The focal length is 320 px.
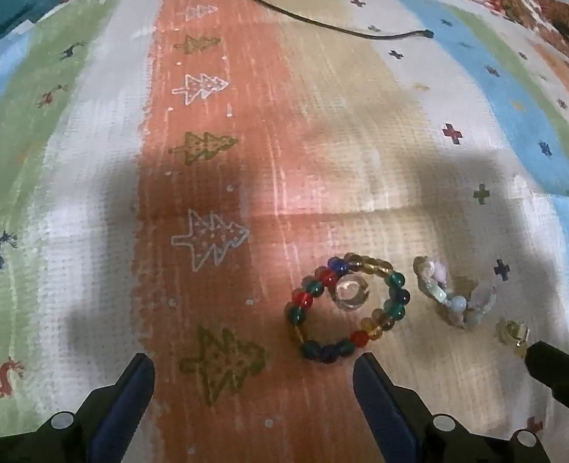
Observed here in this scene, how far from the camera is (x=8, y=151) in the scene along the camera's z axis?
18.2 cm

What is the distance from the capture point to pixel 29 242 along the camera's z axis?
14.9 cm

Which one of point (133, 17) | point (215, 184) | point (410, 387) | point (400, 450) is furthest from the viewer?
point (133, 17)

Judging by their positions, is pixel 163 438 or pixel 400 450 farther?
pixel 163 438

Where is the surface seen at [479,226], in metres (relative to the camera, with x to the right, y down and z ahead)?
(0.134, -0.008, 0.190)

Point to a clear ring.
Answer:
(350, 292)

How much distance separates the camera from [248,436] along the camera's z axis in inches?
4.78

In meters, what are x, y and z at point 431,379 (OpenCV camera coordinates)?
(0.082, 0.076, 0.145)

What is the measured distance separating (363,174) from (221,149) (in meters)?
0.09

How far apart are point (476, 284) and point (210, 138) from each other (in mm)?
191

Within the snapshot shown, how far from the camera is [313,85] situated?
0.23 m

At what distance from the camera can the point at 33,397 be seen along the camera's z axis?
11.4cm

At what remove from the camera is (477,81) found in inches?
10.69

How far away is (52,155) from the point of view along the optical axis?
179 millimetres

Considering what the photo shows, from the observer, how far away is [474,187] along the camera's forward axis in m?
0.20

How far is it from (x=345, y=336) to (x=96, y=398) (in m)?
0.12

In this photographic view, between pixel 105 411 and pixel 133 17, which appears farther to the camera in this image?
pixel 133 17

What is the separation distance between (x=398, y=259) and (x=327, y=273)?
0.144ft
